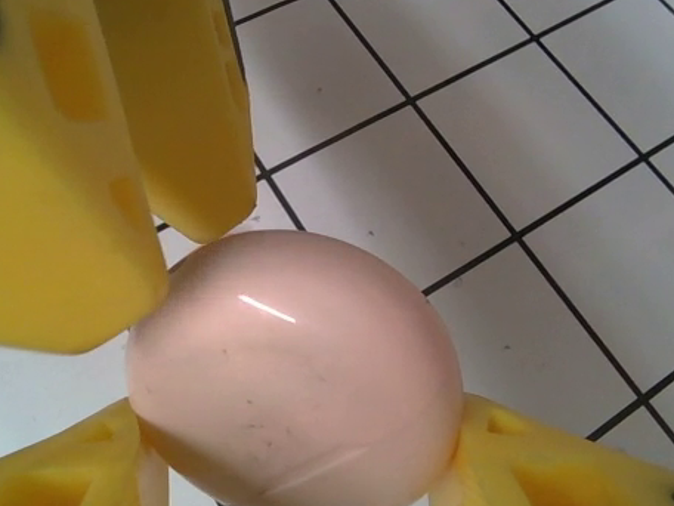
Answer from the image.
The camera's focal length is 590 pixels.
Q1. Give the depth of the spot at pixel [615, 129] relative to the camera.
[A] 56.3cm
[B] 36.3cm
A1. [B]

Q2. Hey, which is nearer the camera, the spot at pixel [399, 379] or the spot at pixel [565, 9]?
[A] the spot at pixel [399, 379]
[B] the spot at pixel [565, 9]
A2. [A]

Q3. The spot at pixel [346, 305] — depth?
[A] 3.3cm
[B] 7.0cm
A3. [B]

